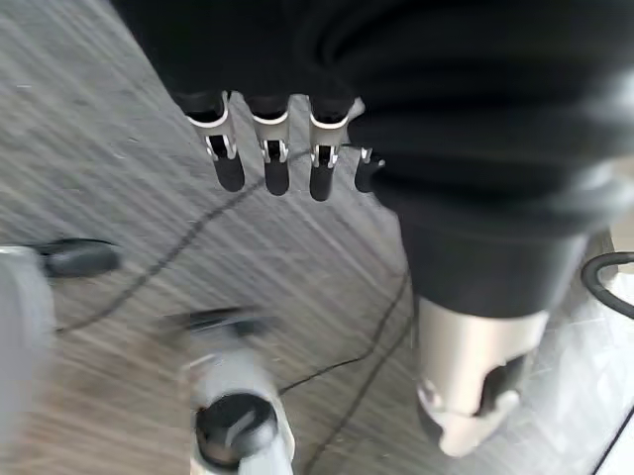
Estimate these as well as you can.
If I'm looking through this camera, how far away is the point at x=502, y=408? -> Around 0.092 meters.
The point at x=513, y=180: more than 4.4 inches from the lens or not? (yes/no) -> no
